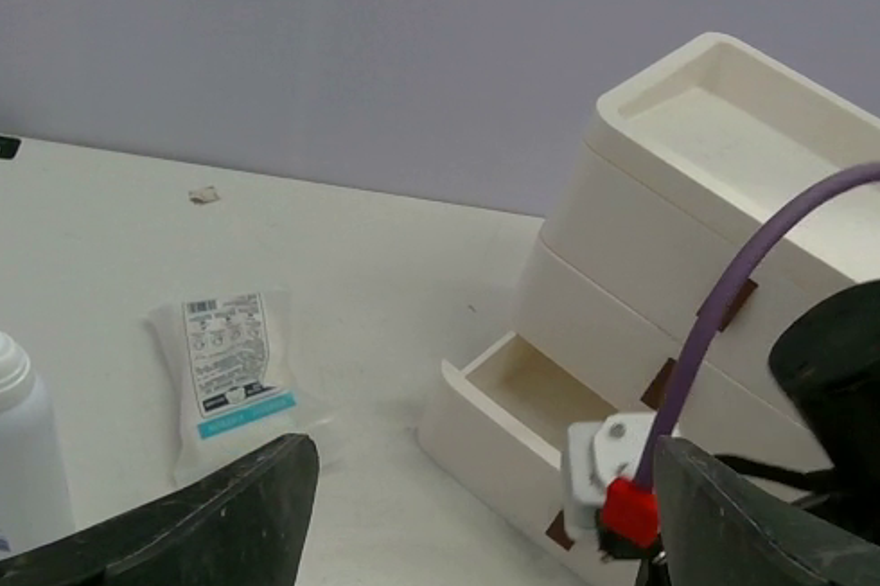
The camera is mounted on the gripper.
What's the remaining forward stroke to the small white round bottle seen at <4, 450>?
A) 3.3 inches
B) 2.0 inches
A
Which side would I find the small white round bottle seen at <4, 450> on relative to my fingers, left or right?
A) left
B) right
A
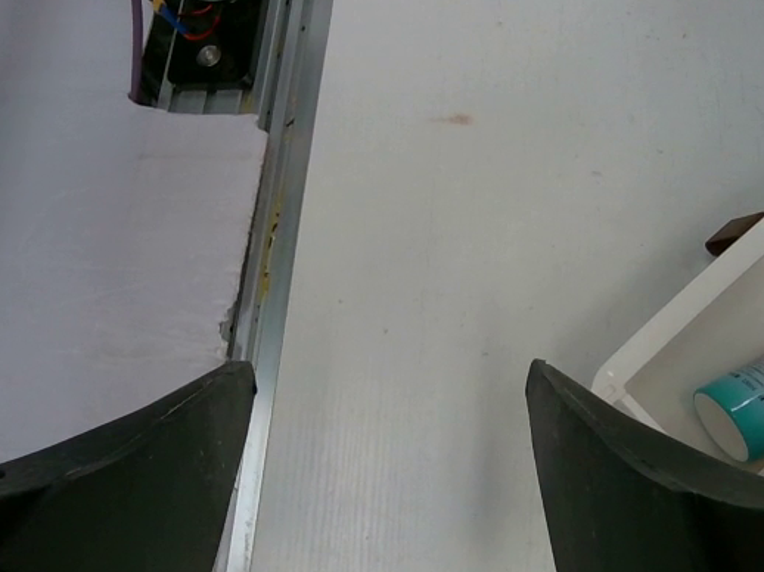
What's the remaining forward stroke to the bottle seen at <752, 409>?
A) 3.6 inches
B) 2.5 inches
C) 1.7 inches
B
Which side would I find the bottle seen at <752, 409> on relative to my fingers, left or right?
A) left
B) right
B
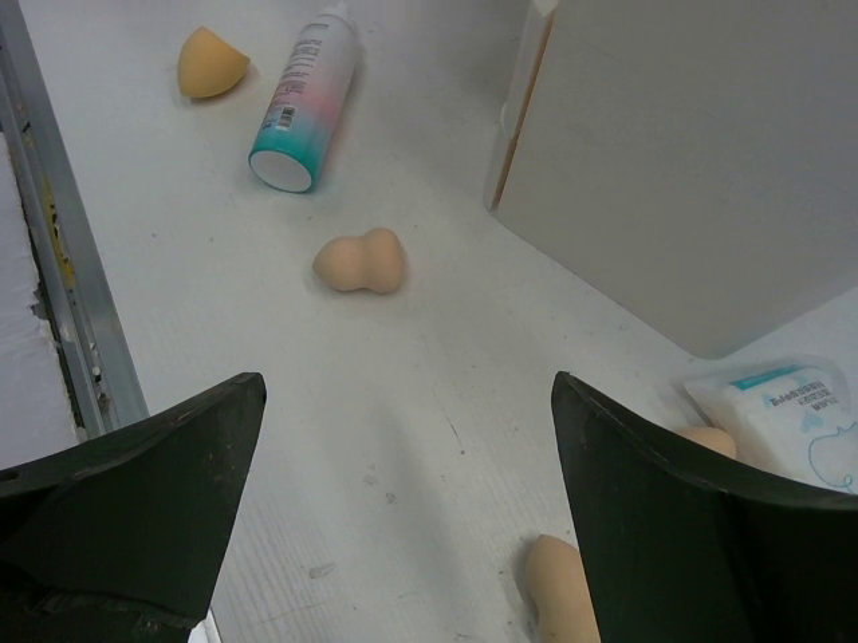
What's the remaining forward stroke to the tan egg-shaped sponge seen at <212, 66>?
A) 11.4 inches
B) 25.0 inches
A
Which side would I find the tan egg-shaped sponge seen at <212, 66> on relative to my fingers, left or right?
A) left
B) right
A
